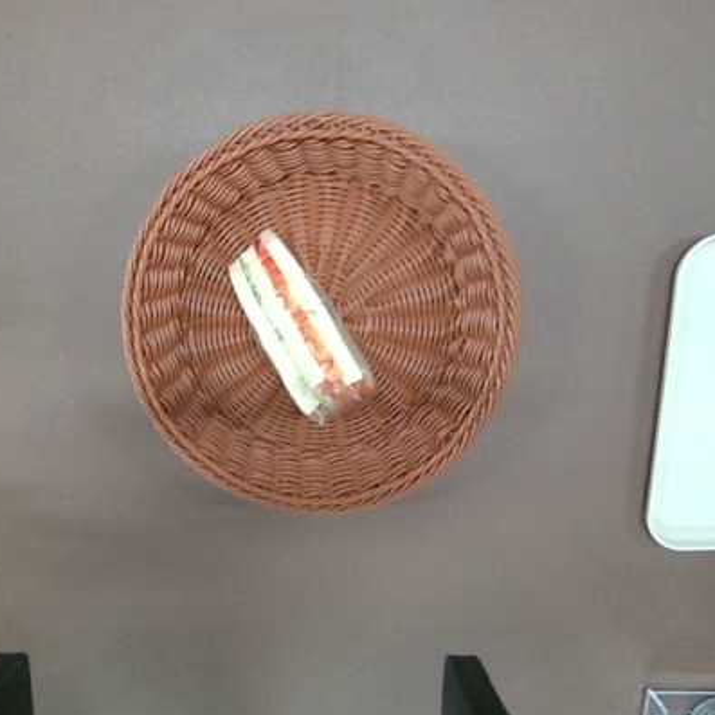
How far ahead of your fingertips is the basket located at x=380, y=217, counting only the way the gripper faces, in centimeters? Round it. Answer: Approx. 40cm.
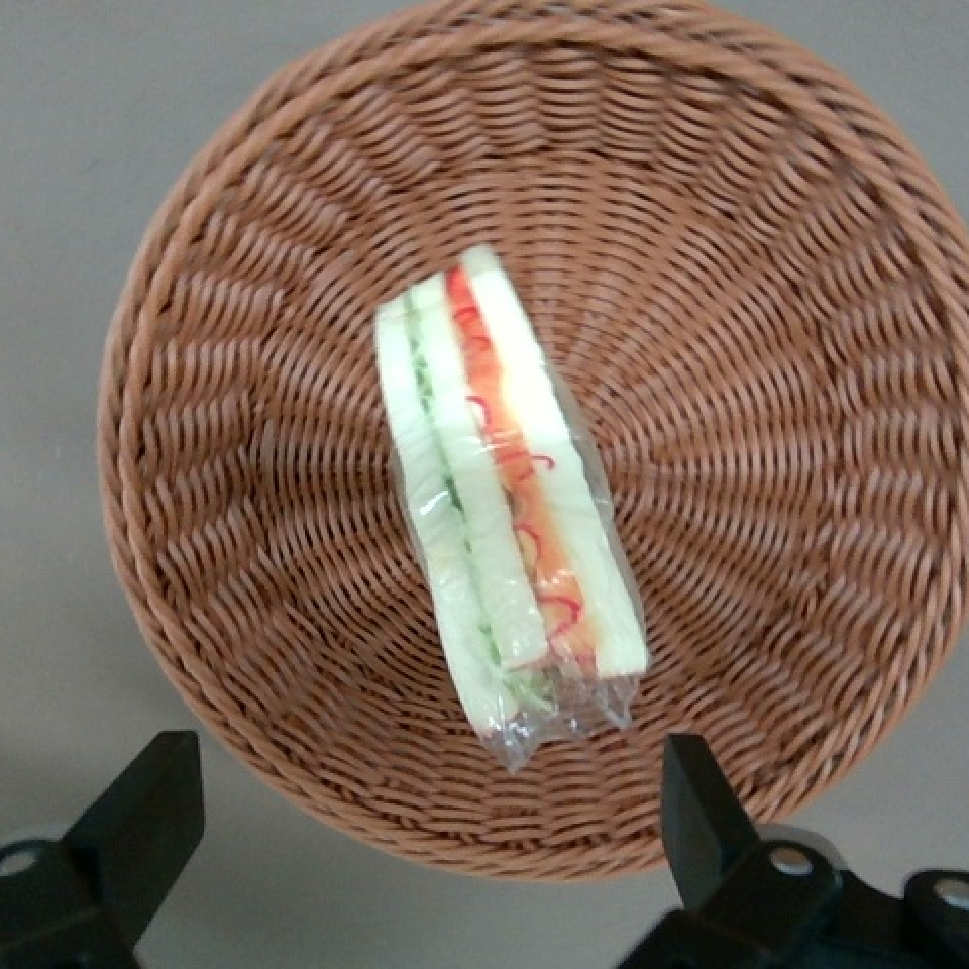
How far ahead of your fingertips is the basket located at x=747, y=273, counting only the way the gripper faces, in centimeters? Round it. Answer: Approx. 13cm.
